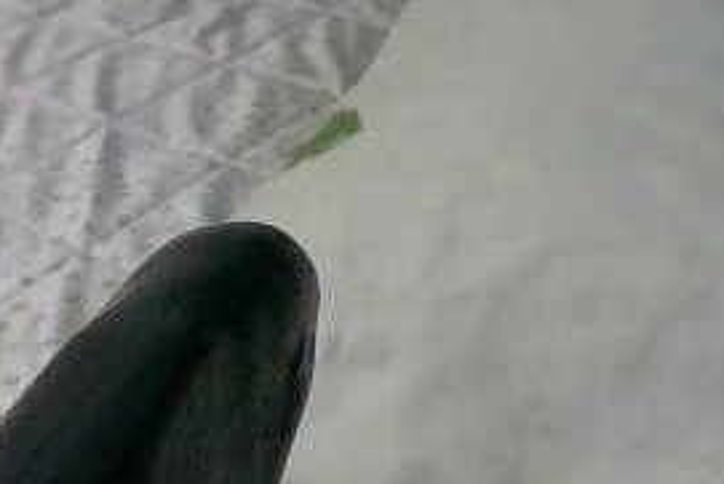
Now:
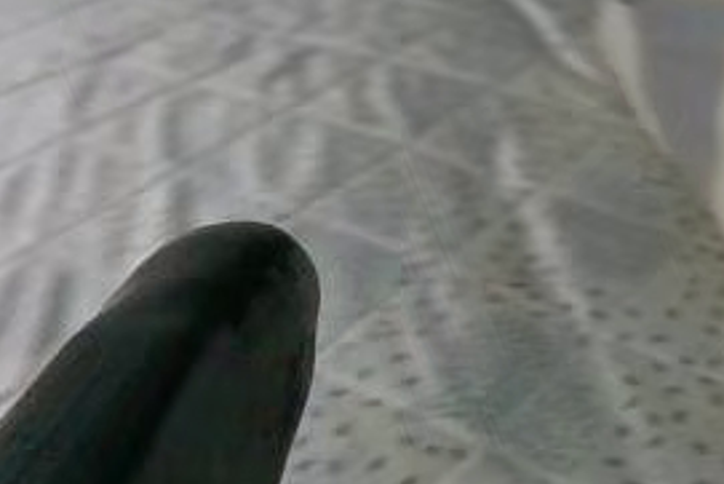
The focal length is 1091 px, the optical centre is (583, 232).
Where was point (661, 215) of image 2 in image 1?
hidden
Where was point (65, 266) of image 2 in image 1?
out of view
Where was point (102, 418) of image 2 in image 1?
on the gripper
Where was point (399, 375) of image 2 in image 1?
hidden
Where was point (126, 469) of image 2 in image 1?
on the gripper
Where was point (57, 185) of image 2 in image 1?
out of view
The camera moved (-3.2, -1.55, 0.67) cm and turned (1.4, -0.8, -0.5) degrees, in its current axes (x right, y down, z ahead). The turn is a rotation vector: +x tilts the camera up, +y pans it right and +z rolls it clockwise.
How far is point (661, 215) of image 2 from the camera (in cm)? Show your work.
Same point in image 1: hidden, so can't triangulate
Estimated depth ≈ 61.0 cm
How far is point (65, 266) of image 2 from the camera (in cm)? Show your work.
Same point in image 1: out of view, so can't triangulate
Estimated depth ≈ 57.9 cm
